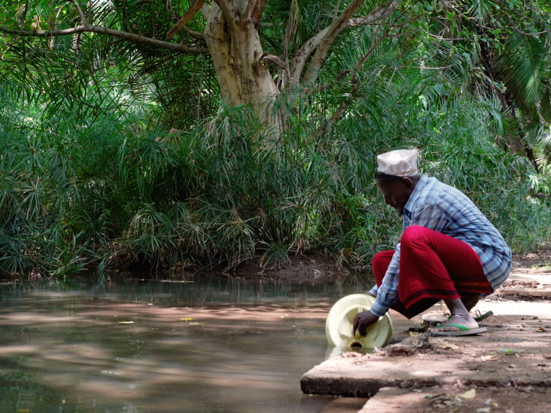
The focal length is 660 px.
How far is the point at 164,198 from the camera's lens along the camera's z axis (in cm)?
867

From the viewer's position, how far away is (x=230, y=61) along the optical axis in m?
9.25

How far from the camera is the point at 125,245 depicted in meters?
8.65

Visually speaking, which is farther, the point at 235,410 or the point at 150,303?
the point at 150,303

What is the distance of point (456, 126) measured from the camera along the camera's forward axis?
9844mm

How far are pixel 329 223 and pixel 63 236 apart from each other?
3440 millimetres

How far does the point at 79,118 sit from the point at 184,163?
1816 mm

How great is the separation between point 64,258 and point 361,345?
18.1ft

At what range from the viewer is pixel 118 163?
8.16 meters

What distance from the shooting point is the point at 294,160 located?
8.38m

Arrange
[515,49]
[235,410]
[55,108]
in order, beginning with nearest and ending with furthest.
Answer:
[235,410] < [55,108] < [515,49]

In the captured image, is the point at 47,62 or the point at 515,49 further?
the point at 515,49

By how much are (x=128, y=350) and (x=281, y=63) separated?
5.96 metres

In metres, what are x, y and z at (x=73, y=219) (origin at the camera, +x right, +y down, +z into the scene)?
(-2.61, 0.17, 8.73)

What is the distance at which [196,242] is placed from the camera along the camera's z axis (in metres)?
8.55

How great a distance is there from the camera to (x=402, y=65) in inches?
394

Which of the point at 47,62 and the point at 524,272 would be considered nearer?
the point at 524,272

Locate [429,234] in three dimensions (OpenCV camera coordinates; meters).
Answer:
(0.79, 0.14, 3.39)

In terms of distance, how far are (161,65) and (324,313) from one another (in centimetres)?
668

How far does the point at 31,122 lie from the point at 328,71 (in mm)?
4675

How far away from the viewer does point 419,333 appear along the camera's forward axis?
11.6 ft

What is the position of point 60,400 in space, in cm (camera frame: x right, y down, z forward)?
(-83, 75, 260)

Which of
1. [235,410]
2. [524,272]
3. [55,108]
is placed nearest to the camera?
[235,410]
